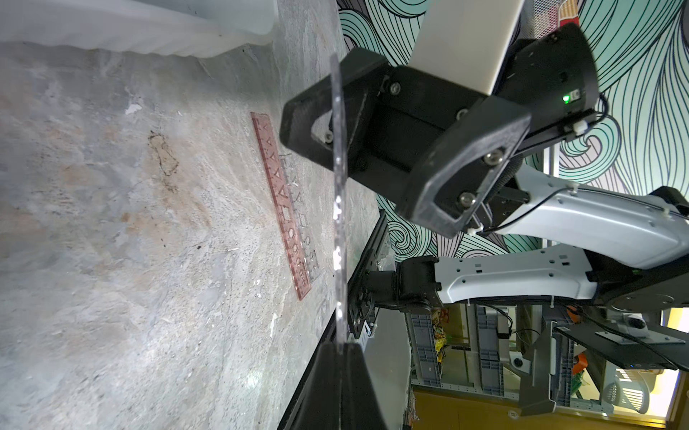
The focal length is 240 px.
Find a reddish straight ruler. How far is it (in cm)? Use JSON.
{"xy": [262, 120], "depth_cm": 27.0}
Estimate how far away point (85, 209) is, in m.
0.130
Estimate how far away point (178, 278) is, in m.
0.171
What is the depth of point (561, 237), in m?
0.270
